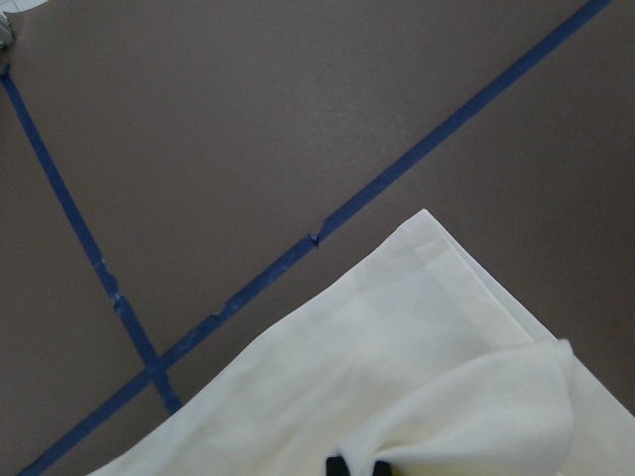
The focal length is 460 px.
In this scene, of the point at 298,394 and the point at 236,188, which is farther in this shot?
the point at 236,188

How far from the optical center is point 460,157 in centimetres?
27.9

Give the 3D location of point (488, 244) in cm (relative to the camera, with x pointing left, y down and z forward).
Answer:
(-9.5, 0.4, 25.6)

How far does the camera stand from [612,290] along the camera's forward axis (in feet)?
0.755

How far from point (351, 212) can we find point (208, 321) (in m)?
0.111

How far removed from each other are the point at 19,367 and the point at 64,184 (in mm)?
140

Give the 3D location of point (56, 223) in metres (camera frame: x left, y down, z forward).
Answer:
(0.200, -0.010, 0.350)

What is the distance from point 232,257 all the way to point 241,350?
6.1 centimetres

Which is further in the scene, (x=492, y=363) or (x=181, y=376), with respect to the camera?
(x=181, y=376)

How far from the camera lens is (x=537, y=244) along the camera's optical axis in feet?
0.815

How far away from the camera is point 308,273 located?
0.277 m

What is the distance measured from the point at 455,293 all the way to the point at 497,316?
0.024 metres

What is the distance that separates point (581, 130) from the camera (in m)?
0.264

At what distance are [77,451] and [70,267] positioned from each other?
126mm

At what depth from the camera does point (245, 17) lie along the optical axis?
37.8 centimetres

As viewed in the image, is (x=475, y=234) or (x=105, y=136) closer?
(x=475, y=234)

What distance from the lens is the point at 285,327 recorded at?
26.4 cm

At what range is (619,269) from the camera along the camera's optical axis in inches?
9.17

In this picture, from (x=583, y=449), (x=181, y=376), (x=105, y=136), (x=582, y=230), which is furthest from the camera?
(x=105, y=136)

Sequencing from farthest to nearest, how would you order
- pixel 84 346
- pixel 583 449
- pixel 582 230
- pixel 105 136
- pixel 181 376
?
pixel 105 136 → pixel 84 346 → pixel 181 376 → pixel 582 230 → pixel 583 449

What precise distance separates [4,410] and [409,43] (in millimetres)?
369

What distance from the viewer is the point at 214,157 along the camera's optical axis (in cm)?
33.2

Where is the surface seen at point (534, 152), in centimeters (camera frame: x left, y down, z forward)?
(-12.6, -4.9, 26.7)
